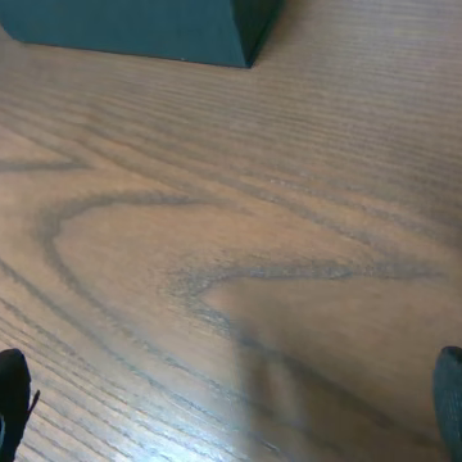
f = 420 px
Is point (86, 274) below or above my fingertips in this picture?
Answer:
In the picture, point (86, 274) is above the fingertips.
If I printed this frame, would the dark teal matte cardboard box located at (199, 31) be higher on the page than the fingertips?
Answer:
Yes.
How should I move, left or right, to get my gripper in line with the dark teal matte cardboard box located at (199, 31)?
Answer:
That's left.
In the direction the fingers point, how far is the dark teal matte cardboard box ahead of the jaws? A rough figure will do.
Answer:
0.19 meters more.
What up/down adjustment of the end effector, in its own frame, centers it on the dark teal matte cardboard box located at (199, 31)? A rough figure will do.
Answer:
You'd move 0.08 meters up.
